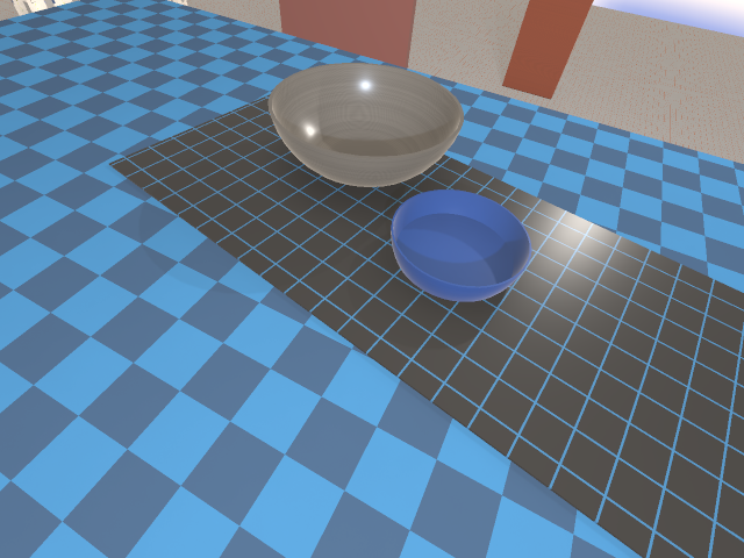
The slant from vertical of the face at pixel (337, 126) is 54°.
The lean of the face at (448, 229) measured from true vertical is 90°.
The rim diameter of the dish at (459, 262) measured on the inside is 0.10 meters.
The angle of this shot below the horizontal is 50°.
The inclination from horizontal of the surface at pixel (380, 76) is 75°.
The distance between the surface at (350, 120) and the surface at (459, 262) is 0.20 meters.
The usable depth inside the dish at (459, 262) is 0.02 meters.
